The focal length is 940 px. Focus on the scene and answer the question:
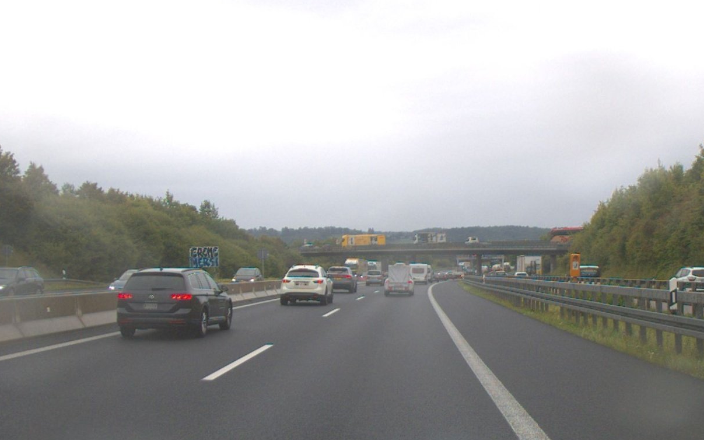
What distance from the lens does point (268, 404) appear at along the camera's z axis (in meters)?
10.7

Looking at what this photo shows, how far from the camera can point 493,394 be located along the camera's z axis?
11333 mm

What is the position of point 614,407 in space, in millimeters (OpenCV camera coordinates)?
(2984, 2033, 10463)

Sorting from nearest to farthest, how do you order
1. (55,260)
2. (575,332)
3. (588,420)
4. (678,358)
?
(588,420)
(678,358)
(575,332)
(55,260)

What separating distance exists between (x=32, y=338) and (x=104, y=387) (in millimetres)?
7868

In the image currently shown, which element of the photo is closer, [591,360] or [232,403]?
[232,403]

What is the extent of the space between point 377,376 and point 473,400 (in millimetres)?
2678

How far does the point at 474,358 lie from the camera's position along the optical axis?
16.4m

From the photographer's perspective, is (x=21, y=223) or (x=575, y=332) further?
(x=21, y=223)

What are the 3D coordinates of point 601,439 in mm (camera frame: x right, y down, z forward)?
(2300, 1927, 8478)

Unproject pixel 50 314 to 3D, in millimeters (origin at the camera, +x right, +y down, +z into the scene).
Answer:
(-6465, 1952, 20755)

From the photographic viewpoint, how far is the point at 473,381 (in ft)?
42.3

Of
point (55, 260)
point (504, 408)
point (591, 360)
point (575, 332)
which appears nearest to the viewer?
point (504, 408)

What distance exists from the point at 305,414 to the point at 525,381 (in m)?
4.11

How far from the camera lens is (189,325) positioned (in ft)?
64.9

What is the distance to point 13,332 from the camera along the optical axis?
18.6 m

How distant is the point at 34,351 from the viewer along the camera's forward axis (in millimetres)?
17291

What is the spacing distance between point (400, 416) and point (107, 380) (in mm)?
5025

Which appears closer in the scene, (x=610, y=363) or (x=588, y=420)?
(x=588, y=420)

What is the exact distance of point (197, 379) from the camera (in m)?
13.1

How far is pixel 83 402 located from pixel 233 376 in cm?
308

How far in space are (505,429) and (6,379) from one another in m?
7.42

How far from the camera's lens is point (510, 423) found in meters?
9.40
